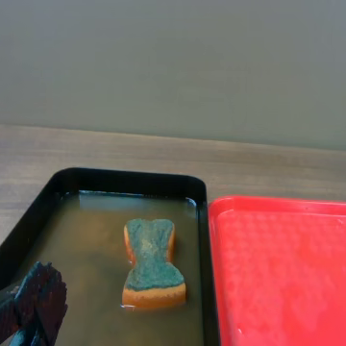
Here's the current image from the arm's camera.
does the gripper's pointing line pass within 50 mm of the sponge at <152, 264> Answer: no
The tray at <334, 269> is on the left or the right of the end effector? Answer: right
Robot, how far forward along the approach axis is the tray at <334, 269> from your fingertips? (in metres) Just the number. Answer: 0.195
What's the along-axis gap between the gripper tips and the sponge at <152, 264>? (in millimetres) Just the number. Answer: 142
